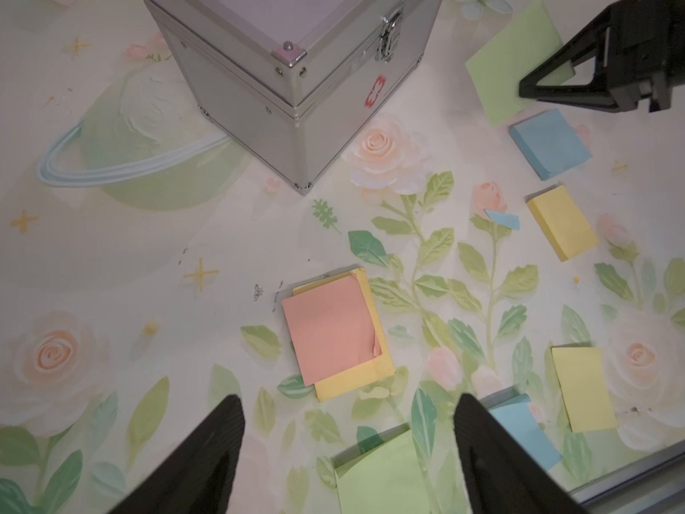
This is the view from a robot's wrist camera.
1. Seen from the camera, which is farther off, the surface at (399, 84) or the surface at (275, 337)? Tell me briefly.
It would be the surface at (399, 84).
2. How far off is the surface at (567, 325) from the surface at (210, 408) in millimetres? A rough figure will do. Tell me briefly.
Approximately 378 millimetres.
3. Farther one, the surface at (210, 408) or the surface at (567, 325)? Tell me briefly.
Farther: the surface at (567, 325)
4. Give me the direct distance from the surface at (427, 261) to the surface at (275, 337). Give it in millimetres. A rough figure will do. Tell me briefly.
Close to 179 millimetres.
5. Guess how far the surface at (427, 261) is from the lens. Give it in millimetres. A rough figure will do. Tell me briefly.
Depth: 321 millimetres.
